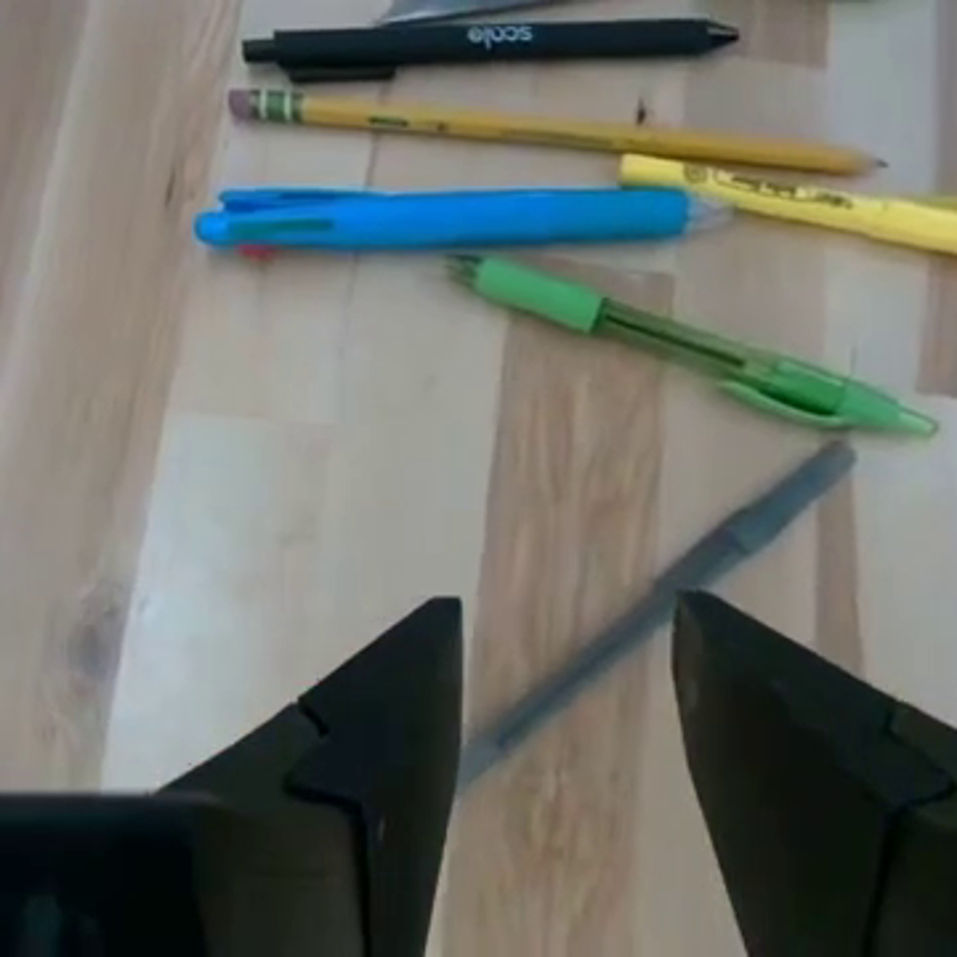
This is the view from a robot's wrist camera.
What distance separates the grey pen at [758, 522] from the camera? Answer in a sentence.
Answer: From where the picture was taken, the grey pen at [758, 522] is about 232 millimeters away.
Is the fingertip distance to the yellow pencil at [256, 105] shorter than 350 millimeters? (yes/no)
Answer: yes
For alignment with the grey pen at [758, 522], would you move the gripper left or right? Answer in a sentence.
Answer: The side of the gripper that the grey pen at [758, 522] is on is the right.
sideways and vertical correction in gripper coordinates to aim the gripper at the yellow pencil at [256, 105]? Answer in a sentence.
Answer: The in-plane displacement from the gripper axis to the yellow pencil at [256, 105] amounts to 78 millimeters to the left and 74 millimeters up.
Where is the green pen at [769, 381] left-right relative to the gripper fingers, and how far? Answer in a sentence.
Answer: The lateral shift required before the jaws line up with the green pen at [769, 381] is 64 millimeters to the right.
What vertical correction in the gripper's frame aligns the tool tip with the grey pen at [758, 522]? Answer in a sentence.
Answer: The TCP, moving up or down in the tool frame to center on the grey pen at [758, 522], needs to go 33 millimeters down.
